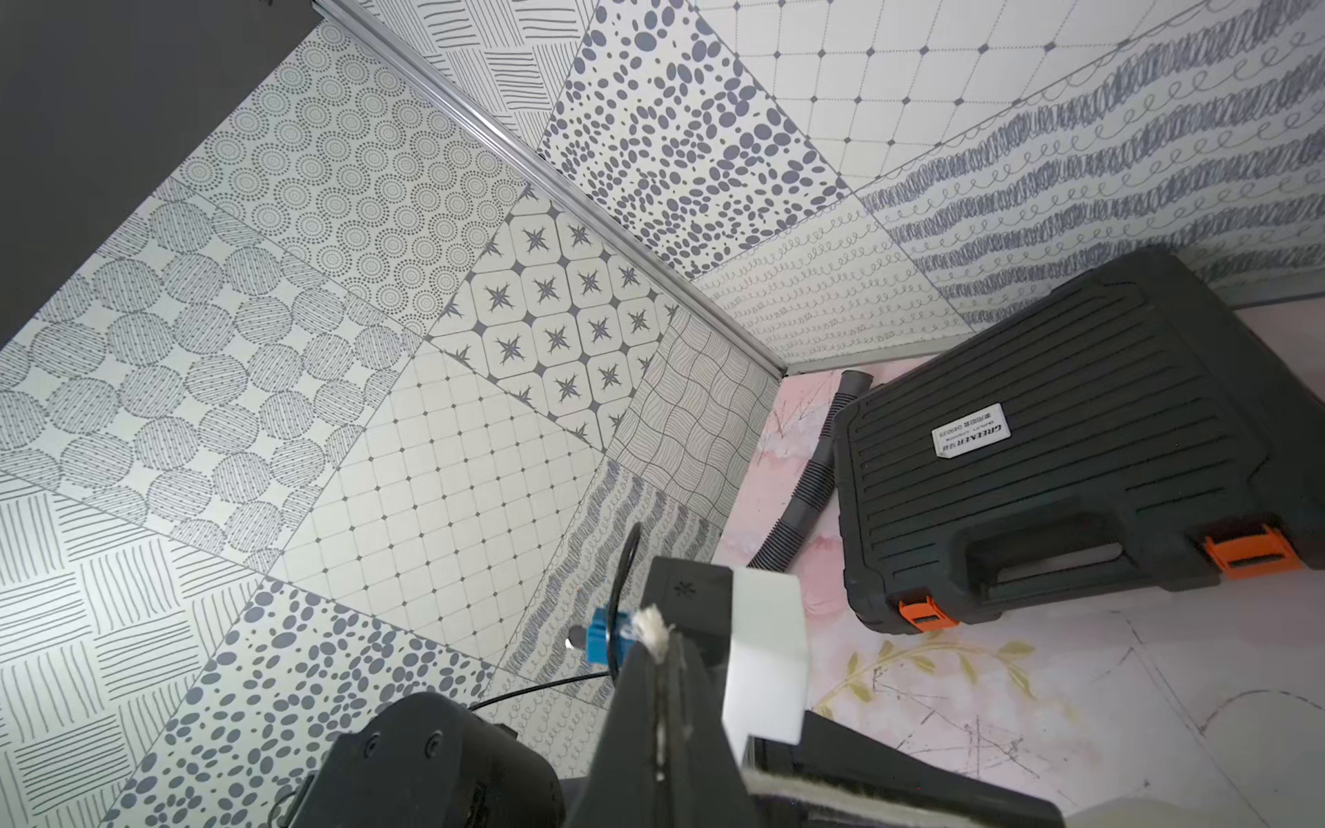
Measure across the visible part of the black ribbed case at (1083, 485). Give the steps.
True size ≈ 28.5 cm
Endpoints: (1052, 290), (1100, 593)
Apparent size = sqrt((1100 - 1052)^2 + (593 - 290)^2) = 307 px
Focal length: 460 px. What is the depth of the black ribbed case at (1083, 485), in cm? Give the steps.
Distance = focal length * true size / apparent size = 460 * 28.5 / 307 = 42.7 cm
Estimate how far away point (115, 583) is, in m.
0.544
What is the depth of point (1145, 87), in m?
0.353
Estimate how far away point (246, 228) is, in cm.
61.6
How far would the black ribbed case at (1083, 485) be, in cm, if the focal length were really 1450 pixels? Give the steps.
Distance = focal length * true size / apparent size = 1450 * 28.5 / 307 = 134.6 cm
